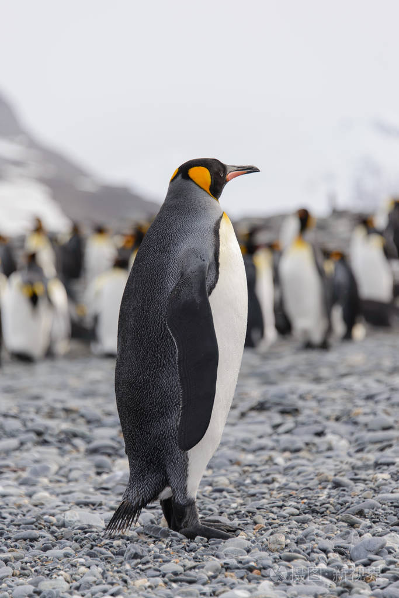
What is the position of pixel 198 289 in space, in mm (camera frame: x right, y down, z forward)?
(-2, -34, 5023)

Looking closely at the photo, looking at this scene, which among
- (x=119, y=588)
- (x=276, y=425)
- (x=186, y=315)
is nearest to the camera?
(x=119, y=588)

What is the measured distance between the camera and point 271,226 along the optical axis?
47.4 m

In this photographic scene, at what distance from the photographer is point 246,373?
15.2 meters

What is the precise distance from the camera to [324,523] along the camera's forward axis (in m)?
5.36

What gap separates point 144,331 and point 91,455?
11.1 feet

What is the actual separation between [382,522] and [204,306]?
113cm

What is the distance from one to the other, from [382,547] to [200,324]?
40.3 inches

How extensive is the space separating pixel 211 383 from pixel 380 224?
1139 inches

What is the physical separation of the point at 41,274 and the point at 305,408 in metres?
11.5

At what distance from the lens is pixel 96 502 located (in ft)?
21.3

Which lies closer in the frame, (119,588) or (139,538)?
(119,588)

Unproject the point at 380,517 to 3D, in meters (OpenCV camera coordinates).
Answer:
(0.72, 0.86, 5.39)

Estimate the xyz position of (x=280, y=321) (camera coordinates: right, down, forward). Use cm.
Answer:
(147, 40, 2458)

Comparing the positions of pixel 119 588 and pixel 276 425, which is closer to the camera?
pixel 119 588

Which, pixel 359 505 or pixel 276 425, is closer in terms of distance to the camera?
pixel 359 505

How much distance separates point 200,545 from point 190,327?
0.81 m

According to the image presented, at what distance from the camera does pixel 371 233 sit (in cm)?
2719

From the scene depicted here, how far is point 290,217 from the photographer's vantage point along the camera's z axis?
34.3 meters

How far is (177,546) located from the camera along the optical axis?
16.4ft

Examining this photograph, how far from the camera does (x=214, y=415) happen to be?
208 inches

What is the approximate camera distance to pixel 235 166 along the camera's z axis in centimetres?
596

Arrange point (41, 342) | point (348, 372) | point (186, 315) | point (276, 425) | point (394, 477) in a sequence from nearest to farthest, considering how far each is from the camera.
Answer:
point (186, 315) < point (394, 477) < point (276, 425) < point (348, 372) < point (41, 342)
